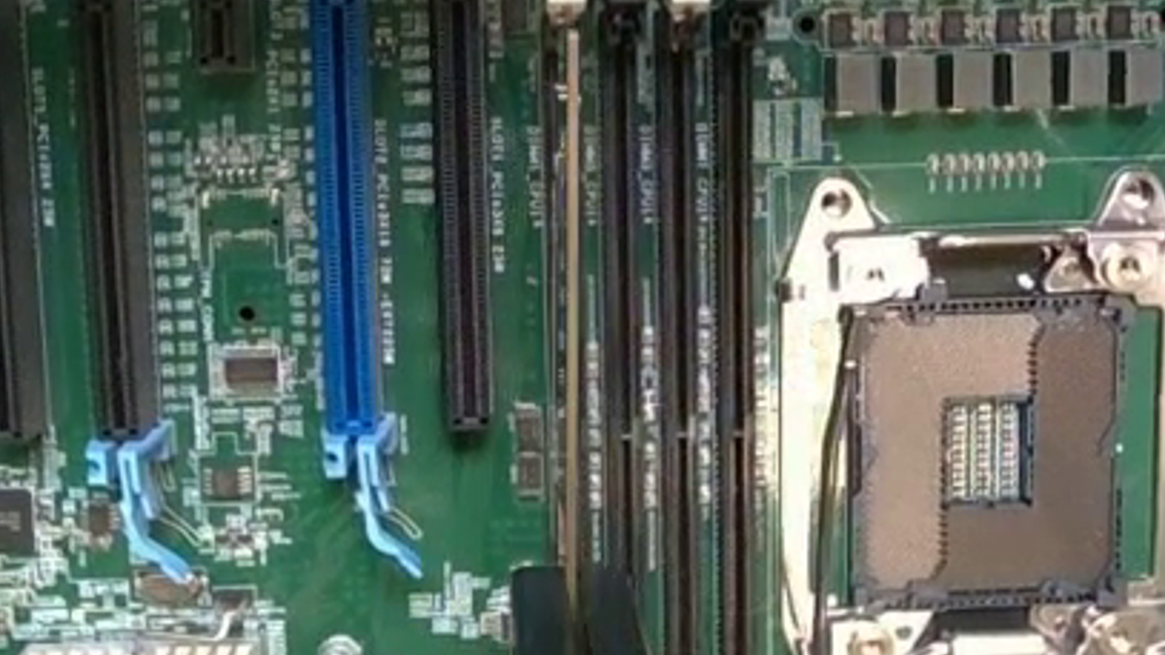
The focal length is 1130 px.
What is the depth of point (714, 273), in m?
0.205
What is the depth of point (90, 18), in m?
0.192
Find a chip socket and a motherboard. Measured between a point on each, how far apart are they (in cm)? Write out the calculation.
Chip socket: at (988, 401), depth ≈ 20.8 cm
Motherboard: at (347, 150), depth ≈ 19.5 cm
Difference in the image plane ≈ 12.6 cm
Depth difference = 20.8 - 19.5 = 1.3 cm
Distance = sqrt(difference in the image plane^2 + depth difference^2) = sqrt(12.6^2 + 1.3^2) = 12.7 cm
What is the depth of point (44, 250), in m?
0.203
